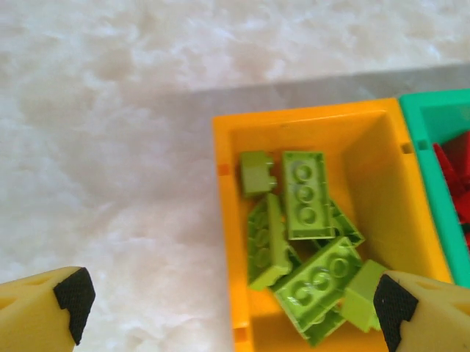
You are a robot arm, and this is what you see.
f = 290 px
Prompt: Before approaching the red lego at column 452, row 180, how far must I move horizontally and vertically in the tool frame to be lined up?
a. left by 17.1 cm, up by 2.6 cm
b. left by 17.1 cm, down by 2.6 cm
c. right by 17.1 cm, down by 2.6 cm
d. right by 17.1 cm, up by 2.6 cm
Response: c

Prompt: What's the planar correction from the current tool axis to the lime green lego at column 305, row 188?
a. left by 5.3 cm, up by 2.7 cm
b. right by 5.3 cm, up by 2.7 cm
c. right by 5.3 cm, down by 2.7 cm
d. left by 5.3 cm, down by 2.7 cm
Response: c

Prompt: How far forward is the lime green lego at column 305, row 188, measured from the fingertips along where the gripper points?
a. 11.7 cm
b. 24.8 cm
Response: a

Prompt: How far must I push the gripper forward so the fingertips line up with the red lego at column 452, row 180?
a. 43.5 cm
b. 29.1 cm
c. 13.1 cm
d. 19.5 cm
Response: c

